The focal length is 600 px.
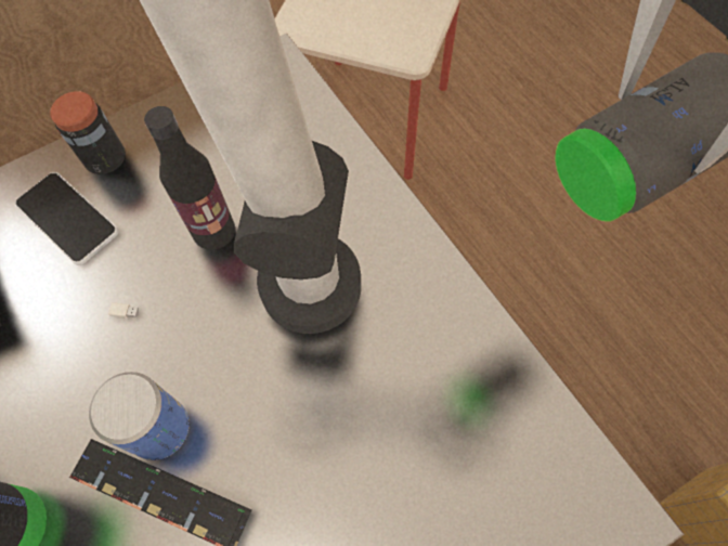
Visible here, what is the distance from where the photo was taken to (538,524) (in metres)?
0.649

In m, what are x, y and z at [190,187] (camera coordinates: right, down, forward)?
(-0.197, -0.096, 0.676)

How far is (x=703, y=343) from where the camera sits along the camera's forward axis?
5.416ft

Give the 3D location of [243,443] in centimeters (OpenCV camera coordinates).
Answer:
(-14.0, 19.7, 69.0)

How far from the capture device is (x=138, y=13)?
1004 mm

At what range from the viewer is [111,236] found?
2.643 feet

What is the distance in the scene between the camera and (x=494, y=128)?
1980 millimetres

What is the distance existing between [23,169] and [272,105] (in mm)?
614

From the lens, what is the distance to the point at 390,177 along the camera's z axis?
0.847 meters

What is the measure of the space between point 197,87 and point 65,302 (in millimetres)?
488

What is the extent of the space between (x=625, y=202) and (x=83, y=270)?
668 millimetres

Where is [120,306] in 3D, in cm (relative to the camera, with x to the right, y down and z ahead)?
(-31.1, 4.2, 76.0)

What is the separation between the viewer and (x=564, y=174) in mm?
467

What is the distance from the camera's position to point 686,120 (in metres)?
0.415

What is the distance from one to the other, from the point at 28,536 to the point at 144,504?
12.7 cm

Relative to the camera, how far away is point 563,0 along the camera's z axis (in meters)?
2.227
